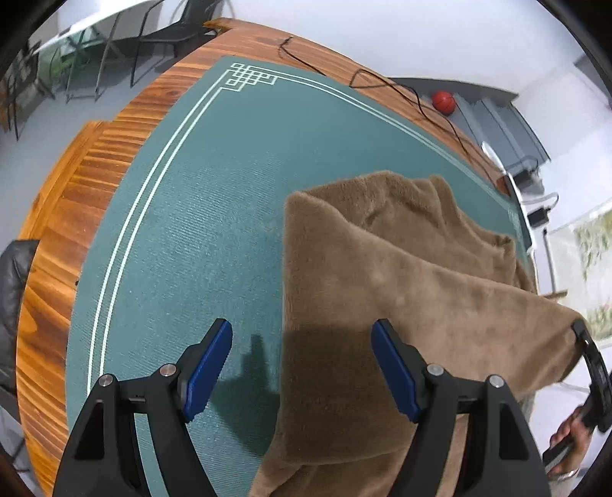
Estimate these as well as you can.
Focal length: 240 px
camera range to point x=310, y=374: 13.2 cm
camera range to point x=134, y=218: 15.8 cm
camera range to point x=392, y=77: 129.9 cm
